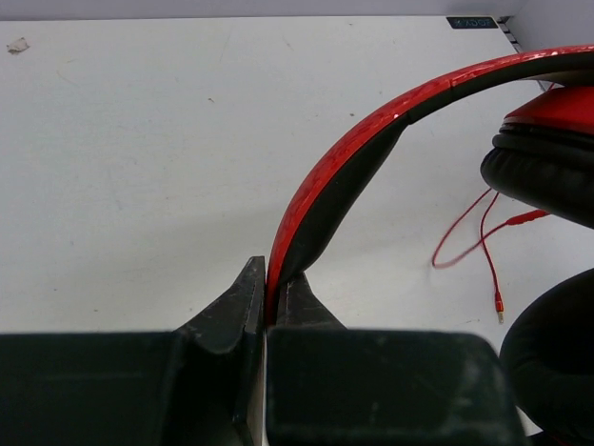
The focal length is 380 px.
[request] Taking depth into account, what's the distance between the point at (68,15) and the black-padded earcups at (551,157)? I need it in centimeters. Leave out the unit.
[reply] 65.0
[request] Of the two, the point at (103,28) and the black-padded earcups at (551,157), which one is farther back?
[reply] point at (103,28)
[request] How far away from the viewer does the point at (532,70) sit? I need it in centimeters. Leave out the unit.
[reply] 10.9
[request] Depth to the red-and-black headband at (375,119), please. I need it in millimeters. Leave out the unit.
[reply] 112
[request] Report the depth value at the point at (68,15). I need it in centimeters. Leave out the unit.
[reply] 53.5
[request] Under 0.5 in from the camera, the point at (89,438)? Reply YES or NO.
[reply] NO
